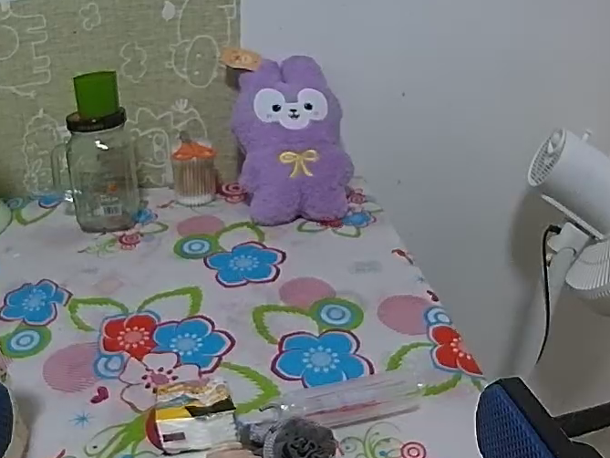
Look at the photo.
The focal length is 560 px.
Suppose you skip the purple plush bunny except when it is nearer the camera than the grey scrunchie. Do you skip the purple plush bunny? yes
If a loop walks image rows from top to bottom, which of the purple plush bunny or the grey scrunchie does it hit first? the purple plush bunny
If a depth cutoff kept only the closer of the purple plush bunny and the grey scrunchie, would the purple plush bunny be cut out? yes
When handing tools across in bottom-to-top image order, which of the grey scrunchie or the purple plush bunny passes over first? the grey scrunchie
